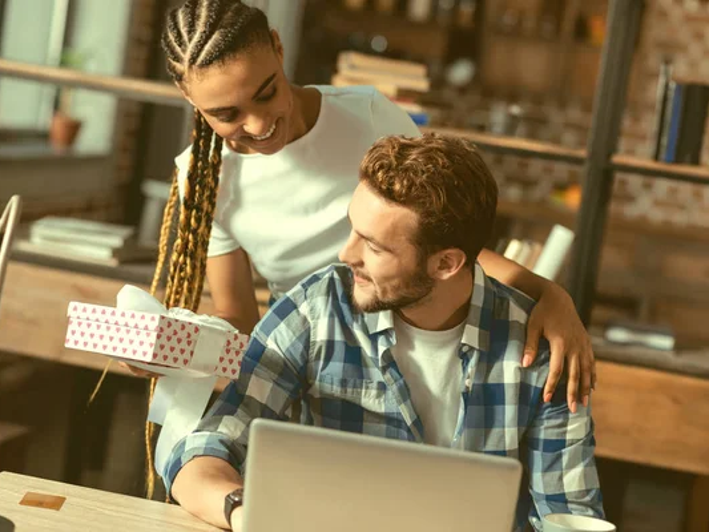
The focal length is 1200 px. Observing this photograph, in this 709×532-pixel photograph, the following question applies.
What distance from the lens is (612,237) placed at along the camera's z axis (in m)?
6.33

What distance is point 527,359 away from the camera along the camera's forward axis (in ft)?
6.01

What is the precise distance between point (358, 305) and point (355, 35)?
511 cm

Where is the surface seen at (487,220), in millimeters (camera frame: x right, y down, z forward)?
(203, -70, 1833)

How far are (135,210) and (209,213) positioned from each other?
9.71ft

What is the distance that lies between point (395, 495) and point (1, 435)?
2.20 m

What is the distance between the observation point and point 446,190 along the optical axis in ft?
5.80

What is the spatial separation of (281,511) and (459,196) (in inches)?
26.6

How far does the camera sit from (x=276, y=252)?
2.27 m

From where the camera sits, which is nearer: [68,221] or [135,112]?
[68,221]

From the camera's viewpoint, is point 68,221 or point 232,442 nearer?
point 232,442

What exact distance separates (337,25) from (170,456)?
5.34 meters

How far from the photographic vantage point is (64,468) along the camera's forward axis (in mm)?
3457

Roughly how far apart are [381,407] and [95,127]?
340 cm

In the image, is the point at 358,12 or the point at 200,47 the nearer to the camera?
the point at 200,47

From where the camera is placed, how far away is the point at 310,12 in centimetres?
664

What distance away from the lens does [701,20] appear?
6.41m

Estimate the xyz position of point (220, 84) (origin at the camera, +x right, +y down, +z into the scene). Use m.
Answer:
(-0.21, -0.28, 1.87)

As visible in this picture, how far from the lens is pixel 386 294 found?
178cm

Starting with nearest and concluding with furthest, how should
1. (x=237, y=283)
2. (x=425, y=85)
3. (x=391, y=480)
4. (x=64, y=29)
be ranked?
(x=391, y=480), (x=237, y=283), (x=425, y=85), (x=64, y=29)

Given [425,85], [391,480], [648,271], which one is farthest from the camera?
[648,271]

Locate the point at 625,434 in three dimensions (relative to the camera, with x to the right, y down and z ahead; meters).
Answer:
(0.70, 0.43, 3.09)

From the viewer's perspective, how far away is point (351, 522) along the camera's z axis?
1.24 m
